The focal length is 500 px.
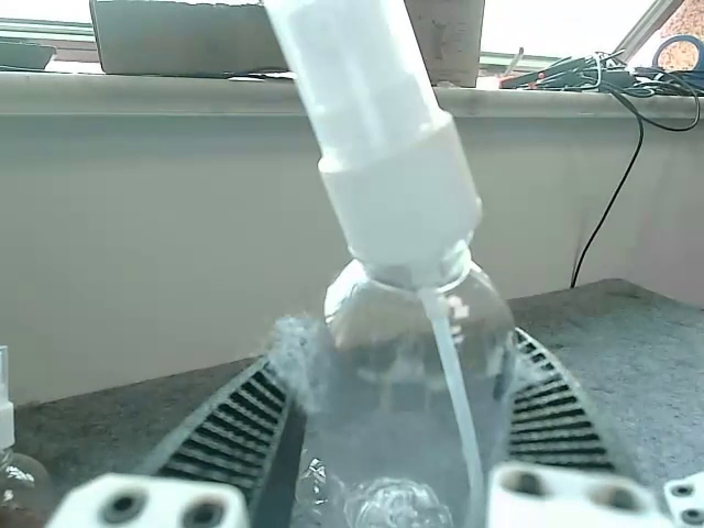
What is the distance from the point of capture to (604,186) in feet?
2.085

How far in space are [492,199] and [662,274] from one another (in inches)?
13.54

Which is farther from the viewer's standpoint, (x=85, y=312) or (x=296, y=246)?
(x=296, y=246)

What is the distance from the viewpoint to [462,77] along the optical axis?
0.549m

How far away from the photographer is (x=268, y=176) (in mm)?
457

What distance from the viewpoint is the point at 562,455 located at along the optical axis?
0.275ft

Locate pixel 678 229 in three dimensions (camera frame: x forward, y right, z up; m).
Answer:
(0.716, 0.469, 0.046)

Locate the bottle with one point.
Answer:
(400,364)

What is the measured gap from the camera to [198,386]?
1.493 ft

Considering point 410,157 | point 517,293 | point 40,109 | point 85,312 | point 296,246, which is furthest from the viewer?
point 517,293

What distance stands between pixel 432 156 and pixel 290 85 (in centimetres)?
35.9

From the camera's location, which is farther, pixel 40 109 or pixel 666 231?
pixel 666 231

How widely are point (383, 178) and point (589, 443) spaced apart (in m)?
0.057

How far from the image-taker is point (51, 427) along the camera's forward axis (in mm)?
398

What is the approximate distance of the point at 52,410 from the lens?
419 millimetres

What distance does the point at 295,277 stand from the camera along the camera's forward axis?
1.621 feet

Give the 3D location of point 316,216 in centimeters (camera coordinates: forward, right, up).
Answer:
(48.8, -3.4, 4.5)

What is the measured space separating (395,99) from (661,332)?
0.563 meters
